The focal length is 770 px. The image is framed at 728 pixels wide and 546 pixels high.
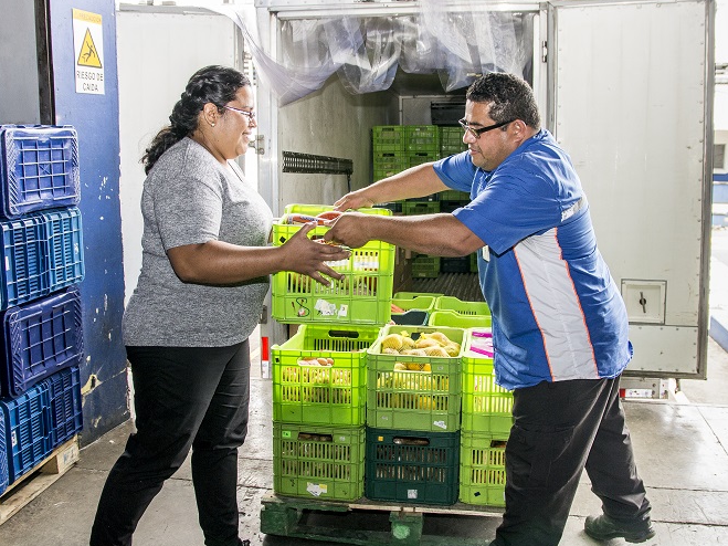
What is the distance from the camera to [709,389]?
10760 millimetres

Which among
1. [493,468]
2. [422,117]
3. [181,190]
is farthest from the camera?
[422,117]

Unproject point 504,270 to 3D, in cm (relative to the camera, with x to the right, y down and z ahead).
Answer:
(52, -1, 285)

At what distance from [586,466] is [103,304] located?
3.08 meters

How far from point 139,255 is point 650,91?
11.8 feet

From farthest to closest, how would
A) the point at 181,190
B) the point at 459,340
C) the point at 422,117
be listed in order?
1. the point at 422,117
2. the point at 459,340
3. the point at 181,190

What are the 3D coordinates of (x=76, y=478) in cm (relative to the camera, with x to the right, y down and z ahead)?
(-160, 114, 432)

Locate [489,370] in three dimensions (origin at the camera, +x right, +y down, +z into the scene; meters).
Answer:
(0.57, 0.44, 3.44)

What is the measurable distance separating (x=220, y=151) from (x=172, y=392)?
898mm

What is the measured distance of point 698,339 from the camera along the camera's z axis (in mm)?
4920

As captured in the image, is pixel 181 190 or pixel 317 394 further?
pixel 317 394

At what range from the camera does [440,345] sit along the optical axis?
3816 millimetres

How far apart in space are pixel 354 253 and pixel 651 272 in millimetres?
2461

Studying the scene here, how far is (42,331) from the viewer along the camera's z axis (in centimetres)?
403

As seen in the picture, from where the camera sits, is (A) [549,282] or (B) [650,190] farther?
(B) [650,190]

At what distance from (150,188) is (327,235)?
2.12ft

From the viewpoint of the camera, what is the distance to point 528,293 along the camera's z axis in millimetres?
2831

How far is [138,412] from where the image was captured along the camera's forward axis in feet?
9.24

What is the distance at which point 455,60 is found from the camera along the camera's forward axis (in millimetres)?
5133

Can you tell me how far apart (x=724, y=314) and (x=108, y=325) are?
13.0 metres

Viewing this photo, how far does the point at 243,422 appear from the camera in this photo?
3.18 meters

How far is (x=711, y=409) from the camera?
545 cm
